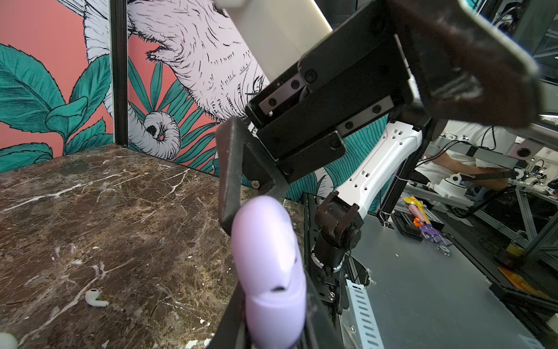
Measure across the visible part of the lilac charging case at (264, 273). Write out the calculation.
Physical size ≈ 2.2 cm
Edges: (239, 279), (302, 266)
Size in the image = √((302 - 239)² + (279 - 266)²) = 64 px
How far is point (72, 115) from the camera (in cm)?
58.9
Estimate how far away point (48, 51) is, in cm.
50.1
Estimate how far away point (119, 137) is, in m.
0.75
